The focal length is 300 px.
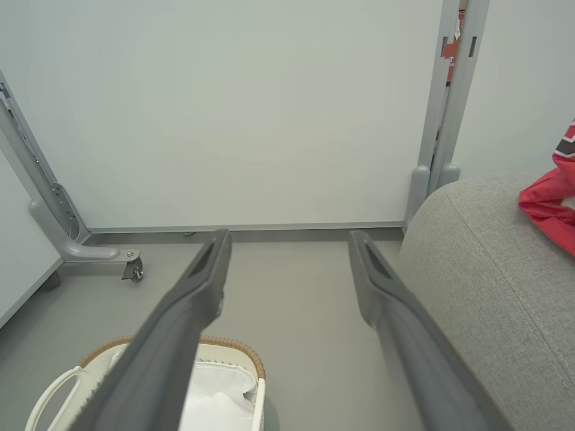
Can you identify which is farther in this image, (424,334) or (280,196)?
(280,196)

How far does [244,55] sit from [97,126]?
404mm

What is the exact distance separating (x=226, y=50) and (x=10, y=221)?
2.020 feet

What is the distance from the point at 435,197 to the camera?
1.496ft

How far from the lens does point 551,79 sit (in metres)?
0.584

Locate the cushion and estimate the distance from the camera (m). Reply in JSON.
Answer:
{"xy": [495, 312], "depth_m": 0.278}

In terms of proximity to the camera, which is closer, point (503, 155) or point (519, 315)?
point (519, 315)

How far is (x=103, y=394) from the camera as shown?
55 millimetres

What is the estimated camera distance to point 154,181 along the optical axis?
0.775m

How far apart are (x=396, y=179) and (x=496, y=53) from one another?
0.312 m

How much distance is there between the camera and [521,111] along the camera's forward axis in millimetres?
622

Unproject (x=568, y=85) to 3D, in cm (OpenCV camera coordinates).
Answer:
(56.9, -26.4, 58.6)

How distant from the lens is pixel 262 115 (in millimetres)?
663

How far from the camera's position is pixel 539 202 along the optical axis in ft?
0.991

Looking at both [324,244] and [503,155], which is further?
[324,244]

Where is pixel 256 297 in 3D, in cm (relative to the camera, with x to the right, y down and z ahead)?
(-7.5, 19.9, 70.8)

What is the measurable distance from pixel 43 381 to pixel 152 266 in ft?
1.141

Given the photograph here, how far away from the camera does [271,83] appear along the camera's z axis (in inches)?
24.64
